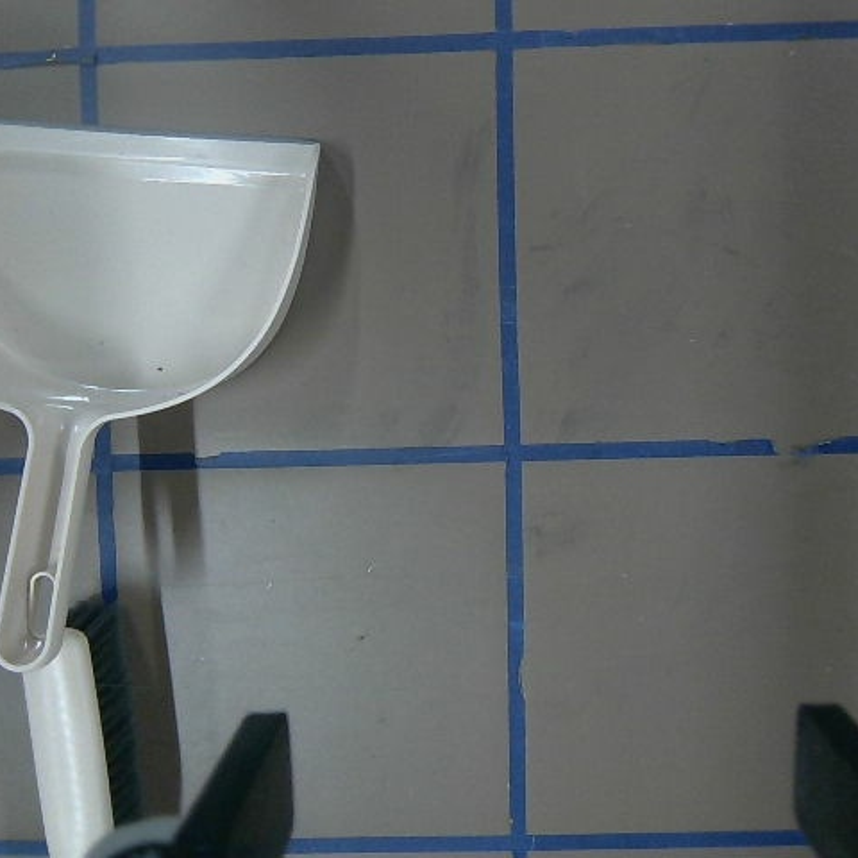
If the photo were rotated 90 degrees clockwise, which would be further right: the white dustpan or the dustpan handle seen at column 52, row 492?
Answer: the white dustpan
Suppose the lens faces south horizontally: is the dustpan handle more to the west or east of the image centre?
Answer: east
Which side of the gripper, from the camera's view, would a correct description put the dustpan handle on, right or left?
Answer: left
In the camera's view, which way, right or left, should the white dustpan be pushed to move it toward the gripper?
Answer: right
